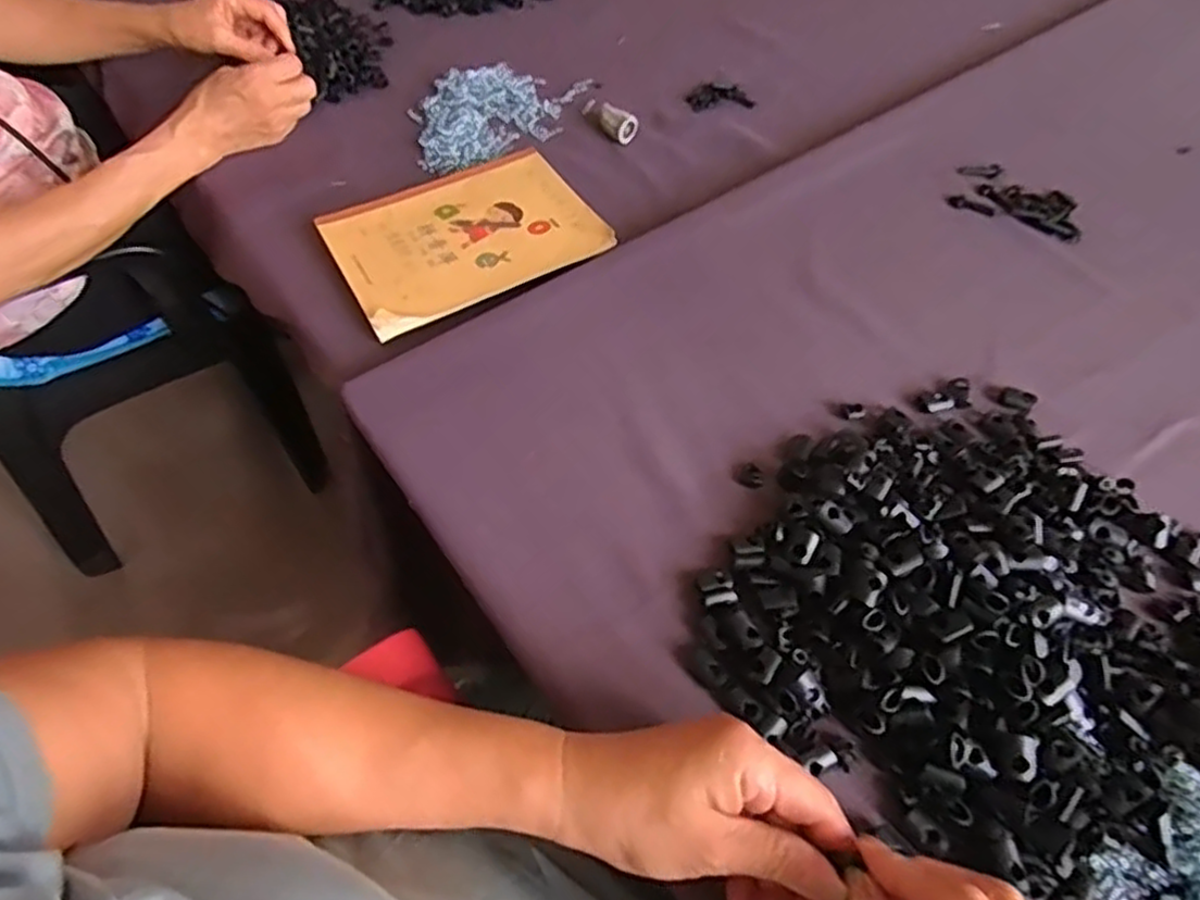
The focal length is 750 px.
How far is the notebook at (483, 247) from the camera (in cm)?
61.6
